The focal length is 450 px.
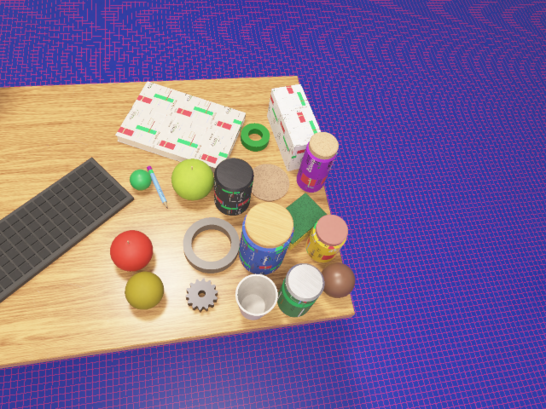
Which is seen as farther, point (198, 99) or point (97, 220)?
point (198, 99)

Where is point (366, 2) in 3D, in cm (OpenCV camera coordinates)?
(49.9, -107.7, 240.2)

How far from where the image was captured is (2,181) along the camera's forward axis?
89.3cm

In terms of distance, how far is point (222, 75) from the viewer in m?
2.055

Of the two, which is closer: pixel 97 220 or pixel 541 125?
pixel 97 220

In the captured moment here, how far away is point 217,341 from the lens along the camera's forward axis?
1.524 meters

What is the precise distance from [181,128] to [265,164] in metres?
0.198

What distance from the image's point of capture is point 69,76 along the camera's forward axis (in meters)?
1.950

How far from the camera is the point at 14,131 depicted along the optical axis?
94.7cm

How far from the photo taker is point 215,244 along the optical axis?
88.7 centimetres

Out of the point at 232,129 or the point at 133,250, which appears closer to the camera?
the point at 133,250

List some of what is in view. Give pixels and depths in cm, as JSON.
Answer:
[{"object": "ball", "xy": [338, 279], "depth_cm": 81.5}, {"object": "cup", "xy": [256, 296], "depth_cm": 84.6}]

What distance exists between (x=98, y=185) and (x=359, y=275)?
1085 mm

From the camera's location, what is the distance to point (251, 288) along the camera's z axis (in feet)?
2.700

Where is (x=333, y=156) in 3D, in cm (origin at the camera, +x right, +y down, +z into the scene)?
(11.7, -9.2, 85.9)

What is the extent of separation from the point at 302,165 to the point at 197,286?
0.313 metres

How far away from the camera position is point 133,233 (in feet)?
2.655

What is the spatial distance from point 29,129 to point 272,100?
516mm
